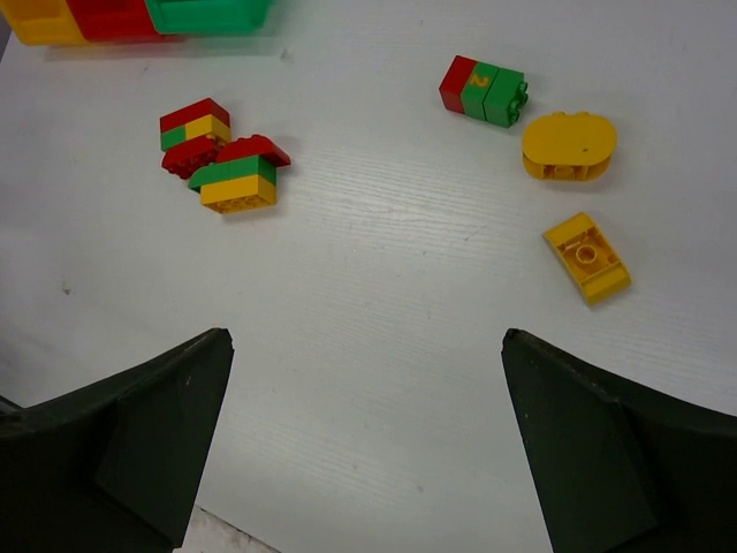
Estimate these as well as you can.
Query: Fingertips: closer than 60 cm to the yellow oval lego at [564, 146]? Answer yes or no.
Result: yes
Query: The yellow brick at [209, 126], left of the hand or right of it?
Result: Left, judging by the image.
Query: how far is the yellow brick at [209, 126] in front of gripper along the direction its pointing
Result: Around 0.315 m to go.
